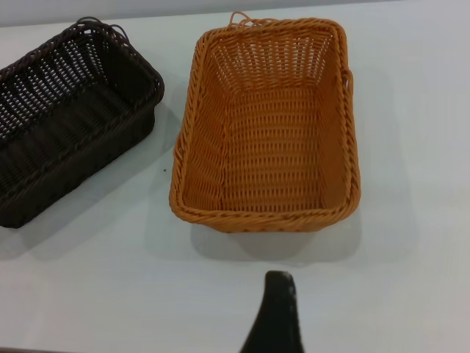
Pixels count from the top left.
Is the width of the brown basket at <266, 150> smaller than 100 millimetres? No
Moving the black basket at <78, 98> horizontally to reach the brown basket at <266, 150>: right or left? Right
